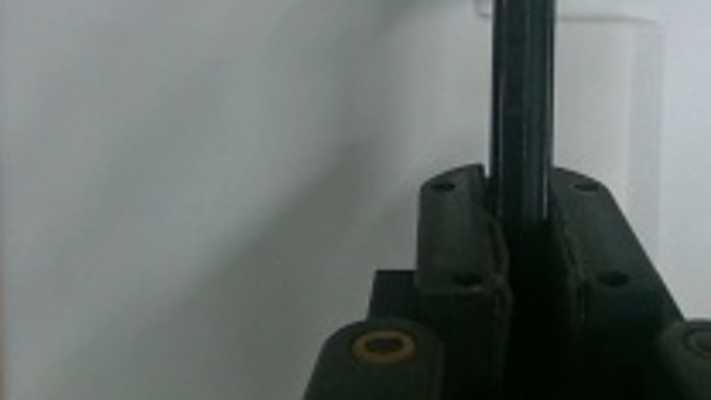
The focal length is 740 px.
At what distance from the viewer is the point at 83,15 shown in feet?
0.529

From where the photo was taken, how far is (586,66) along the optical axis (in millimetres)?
154

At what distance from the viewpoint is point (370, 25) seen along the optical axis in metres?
0.157

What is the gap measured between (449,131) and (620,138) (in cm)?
3.7

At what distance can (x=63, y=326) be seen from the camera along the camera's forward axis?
0.542 ft

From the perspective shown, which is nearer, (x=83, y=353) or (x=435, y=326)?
(x=435, y=326)

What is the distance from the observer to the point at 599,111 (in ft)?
0.506

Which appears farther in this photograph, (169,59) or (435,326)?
(169,59)

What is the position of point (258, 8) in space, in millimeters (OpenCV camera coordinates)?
(-20, -40, 158)

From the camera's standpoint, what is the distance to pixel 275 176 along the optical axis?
0.525 ft

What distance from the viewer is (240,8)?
159mm

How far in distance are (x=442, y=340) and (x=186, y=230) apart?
95 mm

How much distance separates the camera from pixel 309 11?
157 millimetres

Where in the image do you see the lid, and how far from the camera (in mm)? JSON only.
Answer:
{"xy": [227, 138], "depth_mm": 160}

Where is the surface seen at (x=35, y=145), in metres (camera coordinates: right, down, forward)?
(-0.066, -0.011, 0.164)

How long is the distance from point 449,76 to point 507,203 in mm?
67

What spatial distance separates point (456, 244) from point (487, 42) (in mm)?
78
